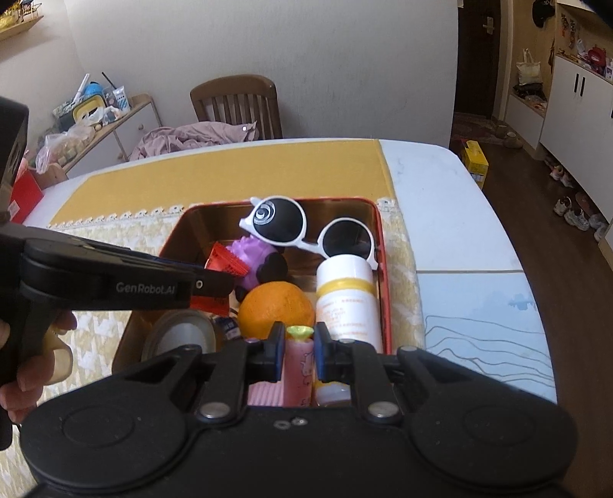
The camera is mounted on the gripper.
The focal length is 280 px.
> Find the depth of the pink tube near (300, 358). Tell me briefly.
Estimated at 5 inches.
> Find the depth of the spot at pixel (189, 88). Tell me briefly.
Estimated at 39 inches.
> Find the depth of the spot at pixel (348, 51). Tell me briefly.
Estimated at 33 inches.
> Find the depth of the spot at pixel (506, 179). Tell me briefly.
Estimated at 60 inches.
